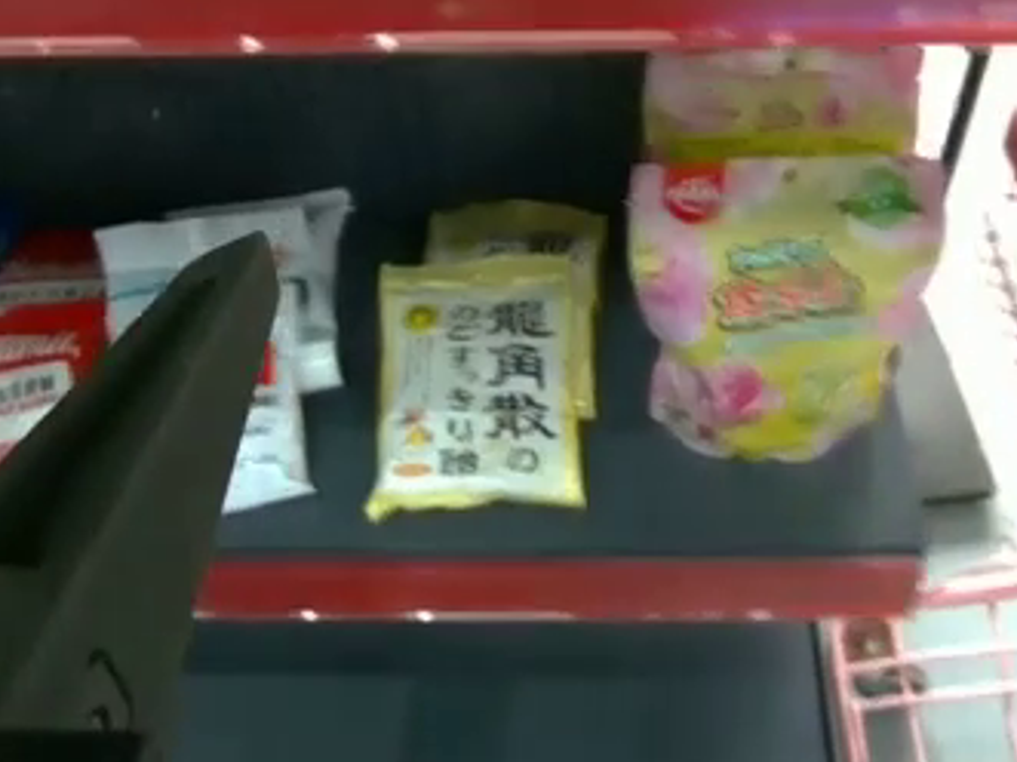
1. Seen from the wrist camera, is moving the pink-green bag at (x=785, y=256) toward the yellow packet a move to the right or to the left?
left
2. Does the pink-green bag at (x=785, y=256) need to move down or up in the image so that it reaches the yellow packet?
down
3. width of the yellow packet more than 83mm? (yes/no)
yes
